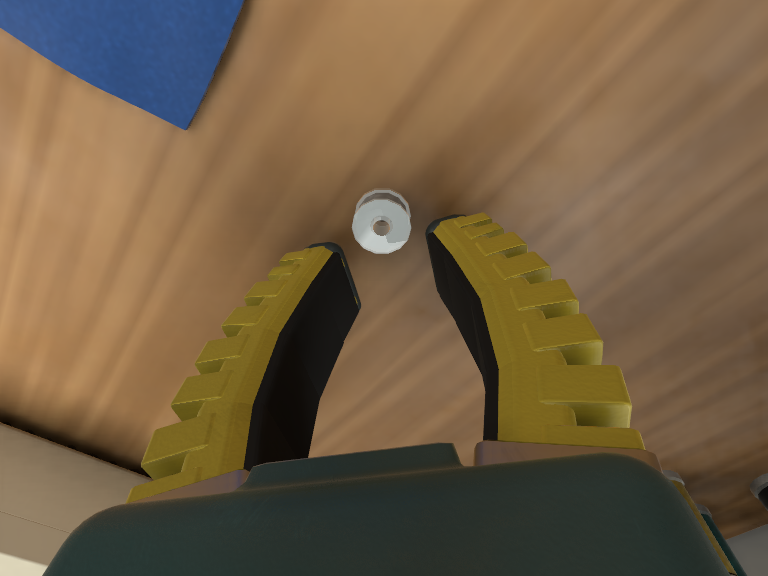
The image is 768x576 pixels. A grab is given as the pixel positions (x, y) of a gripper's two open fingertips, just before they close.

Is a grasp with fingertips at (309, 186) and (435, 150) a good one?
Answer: No

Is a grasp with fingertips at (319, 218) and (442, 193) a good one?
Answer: Yes

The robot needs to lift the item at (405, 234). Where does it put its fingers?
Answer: [[322, 211], [440, 223]]

